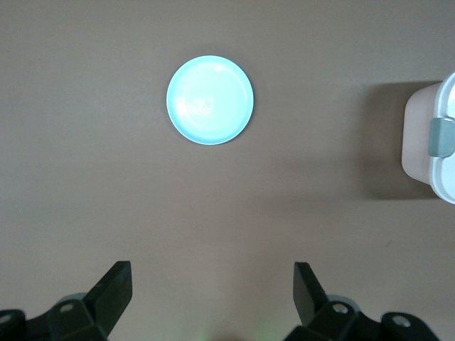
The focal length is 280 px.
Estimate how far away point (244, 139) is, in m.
0.614
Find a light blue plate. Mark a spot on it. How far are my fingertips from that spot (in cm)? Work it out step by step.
Where the fingertips would meet: pixel (212, 277), depth ≈ 16.4 cm
Light blue plate: pixel (209, 101), depth ≈ 59.6 cm
Forward = object depth - fingertip depth = 59.6 - 16.4 = 43.2 cm
Right of the fingertips ≈ -3.4 cm
Down from the fingertips ≈ -21.9 cm
Straight-line distance = √(forward² + right² + down²) = √(43.2² + (-3.4)² + (-21.9)²) = 48.6 cm
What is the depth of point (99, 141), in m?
0.625
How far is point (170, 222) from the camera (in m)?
0.651
